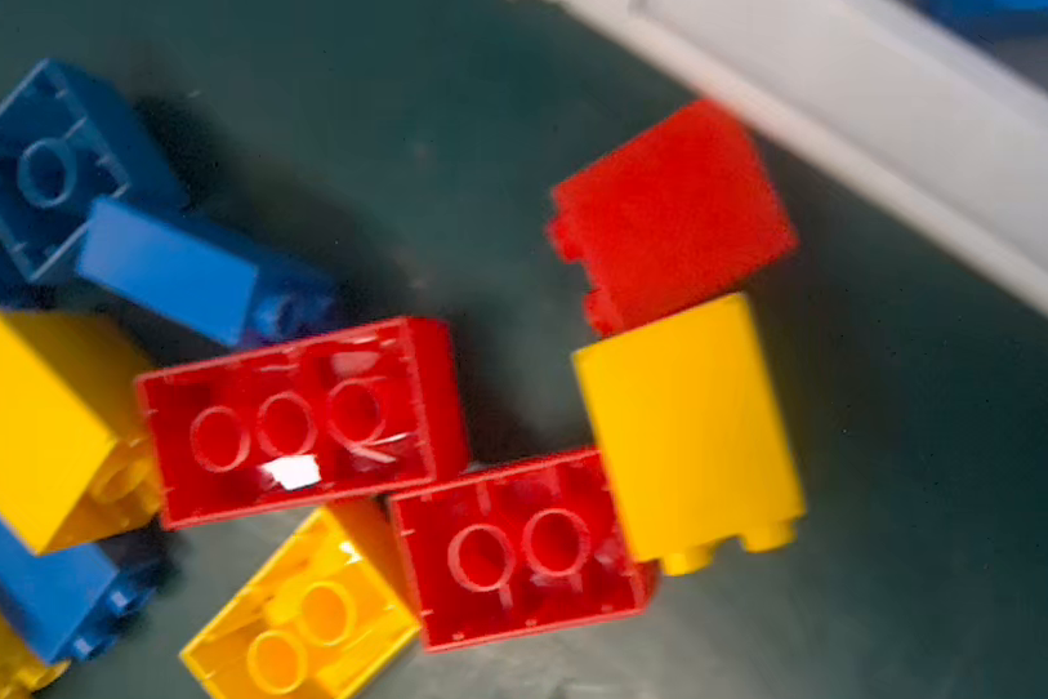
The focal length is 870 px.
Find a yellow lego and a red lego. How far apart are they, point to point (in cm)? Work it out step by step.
Yellow lego: at (678, 390), depth ~ 15.8 cm
Red lego: at (669, 218), depth ~ 17.1 cm
Offset in the image plane ~ 3.3 cm
Depth offset = 17.1 - 15.8 = 1.3 cm
Total distance = sqrt(offset in the image plane**2 + depth offset**2) = sqrt(3.3**2 + 1.3**2) = 3.5 cm
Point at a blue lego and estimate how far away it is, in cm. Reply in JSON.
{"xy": [59, 148], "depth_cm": 18.5}
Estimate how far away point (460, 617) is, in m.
0.184
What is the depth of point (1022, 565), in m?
0.179
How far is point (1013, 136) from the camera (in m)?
0.131
